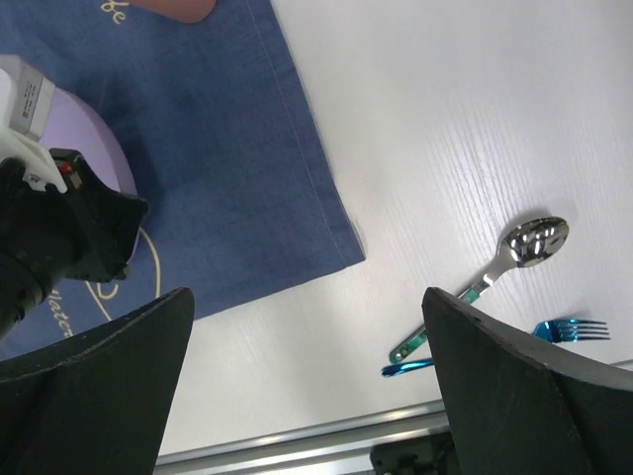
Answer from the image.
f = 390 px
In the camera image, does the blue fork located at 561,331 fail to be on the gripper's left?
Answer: yes
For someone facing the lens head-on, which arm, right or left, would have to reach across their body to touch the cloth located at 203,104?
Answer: left
